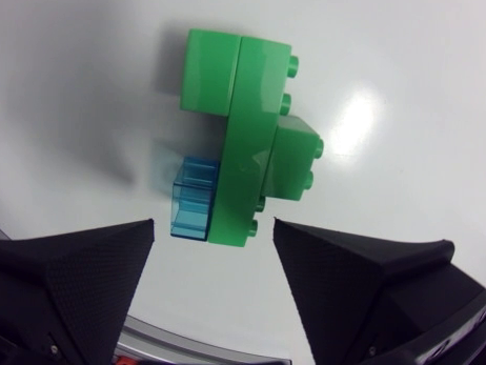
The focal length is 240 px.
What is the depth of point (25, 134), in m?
0.132
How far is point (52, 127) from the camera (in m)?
0.129
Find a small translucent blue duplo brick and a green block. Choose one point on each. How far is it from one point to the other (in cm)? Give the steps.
Small translucent blue duplo brick: at (195, 186), depth ≈ 10.6 cm
Green block: at (297, 142), depth ≈ 9.0 cm
Difference in the image plane ≈ 4.5 cm
Depth difference = 10.6 - 9.0 = 1.6 cm
Distance = sqrt(difference in the image plane^2 + depth difference^2) = sqrt(4.5^2 + 1.6^2) = 4.8 cm
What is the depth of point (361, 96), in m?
0.109
